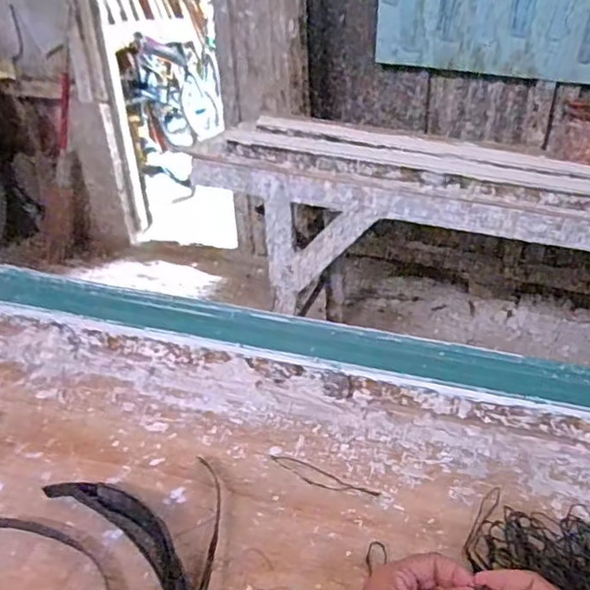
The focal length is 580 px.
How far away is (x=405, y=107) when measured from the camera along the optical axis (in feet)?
7.96

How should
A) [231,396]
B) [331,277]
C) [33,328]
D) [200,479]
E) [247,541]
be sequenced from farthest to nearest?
[331,277] → [33,328] → [231,396] → [200,479] → [247,541]

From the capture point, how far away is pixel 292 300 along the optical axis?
1.73 m

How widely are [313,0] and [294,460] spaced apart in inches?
83.21

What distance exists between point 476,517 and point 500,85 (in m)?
2.05

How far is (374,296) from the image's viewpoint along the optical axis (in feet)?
8.40

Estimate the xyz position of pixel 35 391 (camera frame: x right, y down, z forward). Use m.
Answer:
(-0.304, 0.123, 0.743)

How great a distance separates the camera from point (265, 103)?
95.09 inches

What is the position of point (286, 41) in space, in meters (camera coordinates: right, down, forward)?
(-0.005, -0.875, 2.234)

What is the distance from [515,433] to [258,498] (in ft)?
1.02

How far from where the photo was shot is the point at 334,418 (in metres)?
0.68

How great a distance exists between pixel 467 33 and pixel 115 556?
2.17 metres

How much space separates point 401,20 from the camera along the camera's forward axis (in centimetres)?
222.5

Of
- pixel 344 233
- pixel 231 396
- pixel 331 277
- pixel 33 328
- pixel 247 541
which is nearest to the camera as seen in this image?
pixel 247 541

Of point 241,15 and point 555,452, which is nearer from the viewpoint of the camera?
point 555,452

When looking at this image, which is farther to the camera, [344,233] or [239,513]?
[344,233]

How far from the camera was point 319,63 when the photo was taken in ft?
8.01

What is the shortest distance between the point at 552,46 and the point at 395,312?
111.5 centimetres

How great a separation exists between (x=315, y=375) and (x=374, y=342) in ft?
0.28

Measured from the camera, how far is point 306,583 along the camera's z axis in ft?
1.61

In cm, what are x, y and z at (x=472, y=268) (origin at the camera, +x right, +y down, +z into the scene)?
(78.0, -10.5, 246.8)

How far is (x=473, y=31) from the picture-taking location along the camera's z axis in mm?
2160
